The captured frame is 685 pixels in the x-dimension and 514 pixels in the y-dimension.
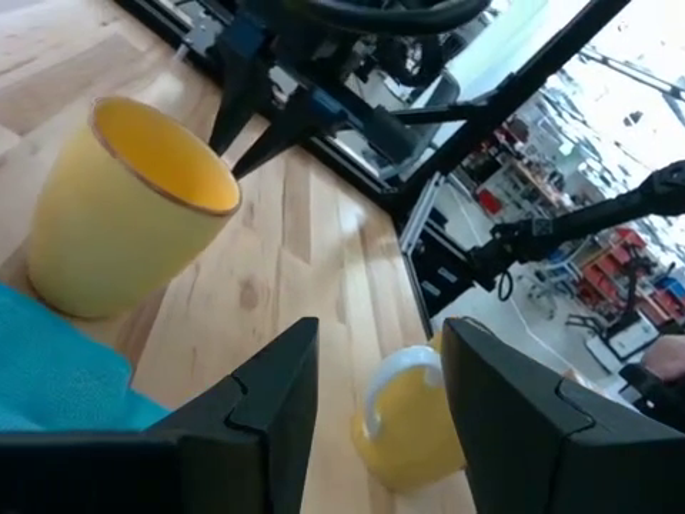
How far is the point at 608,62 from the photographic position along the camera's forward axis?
412.4cm

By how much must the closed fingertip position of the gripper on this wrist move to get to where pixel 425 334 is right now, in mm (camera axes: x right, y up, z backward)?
(98, -82, -494)

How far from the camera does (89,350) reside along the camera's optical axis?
0.247 meters

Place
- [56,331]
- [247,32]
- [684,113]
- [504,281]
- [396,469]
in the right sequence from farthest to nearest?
[684,113] > [504,281] > [396,469] > [247,32] > [56,331]

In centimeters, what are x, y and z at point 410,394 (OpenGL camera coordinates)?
(4.8, -9.8, -32.7)

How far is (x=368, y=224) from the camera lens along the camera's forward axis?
730 mm

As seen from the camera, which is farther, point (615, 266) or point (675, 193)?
point (615, 266)

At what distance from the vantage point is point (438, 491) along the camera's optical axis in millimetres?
405

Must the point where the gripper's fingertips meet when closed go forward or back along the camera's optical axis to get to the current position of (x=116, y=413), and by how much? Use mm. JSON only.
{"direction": "forward", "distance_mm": 129}

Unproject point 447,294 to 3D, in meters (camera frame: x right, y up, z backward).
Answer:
(0.223, -0.080, -0.979)

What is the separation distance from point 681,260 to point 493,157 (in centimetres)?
185.8

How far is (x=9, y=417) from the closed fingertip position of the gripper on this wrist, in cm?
18.4

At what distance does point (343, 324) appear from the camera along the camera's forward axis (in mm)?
475

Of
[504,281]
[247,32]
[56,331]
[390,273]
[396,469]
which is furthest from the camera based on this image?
[504,281]

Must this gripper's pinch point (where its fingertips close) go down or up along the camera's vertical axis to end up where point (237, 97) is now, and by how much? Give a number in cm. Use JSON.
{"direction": "up", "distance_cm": 12.5}

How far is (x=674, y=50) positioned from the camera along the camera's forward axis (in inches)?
152.23

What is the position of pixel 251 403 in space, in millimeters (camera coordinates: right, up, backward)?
(-13, -21, -65)

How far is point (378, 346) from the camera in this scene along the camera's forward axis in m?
0.496

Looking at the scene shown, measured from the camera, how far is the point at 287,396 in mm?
68

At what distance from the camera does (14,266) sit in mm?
267

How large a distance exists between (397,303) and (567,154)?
4.329 meters

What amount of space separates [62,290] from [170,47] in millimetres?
508

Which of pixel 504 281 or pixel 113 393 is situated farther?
pixel 504 281

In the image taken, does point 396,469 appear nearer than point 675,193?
Yes

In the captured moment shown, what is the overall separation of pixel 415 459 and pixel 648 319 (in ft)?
15.121

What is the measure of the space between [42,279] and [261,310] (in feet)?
0.584

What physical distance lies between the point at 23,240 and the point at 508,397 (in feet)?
1.007
